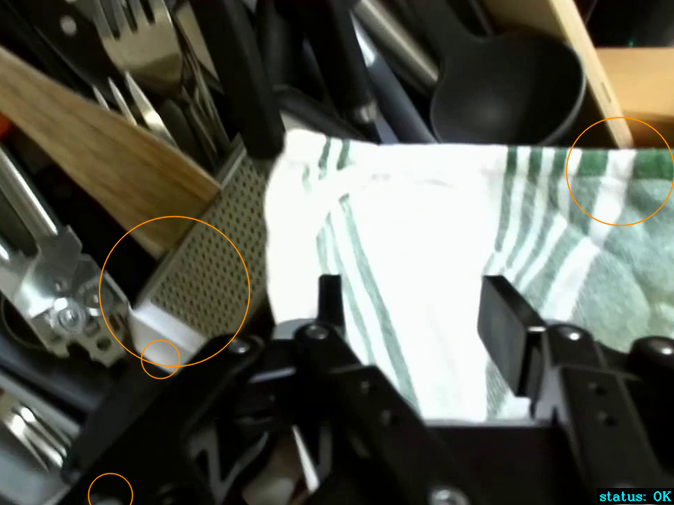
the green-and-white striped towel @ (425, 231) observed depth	21.1 centimeters
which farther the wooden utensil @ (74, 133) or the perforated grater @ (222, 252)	The perforated grater
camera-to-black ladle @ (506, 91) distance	29.0 centimeters
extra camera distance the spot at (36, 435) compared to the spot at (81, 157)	7.0 centimeters
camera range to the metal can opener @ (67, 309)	27.6 centimeters
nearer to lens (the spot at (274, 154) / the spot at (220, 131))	The spot at (274, 154)
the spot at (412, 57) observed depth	30.3 centimeters
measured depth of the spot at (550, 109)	27.5 centimeters
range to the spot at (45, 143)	25.0 centimeters
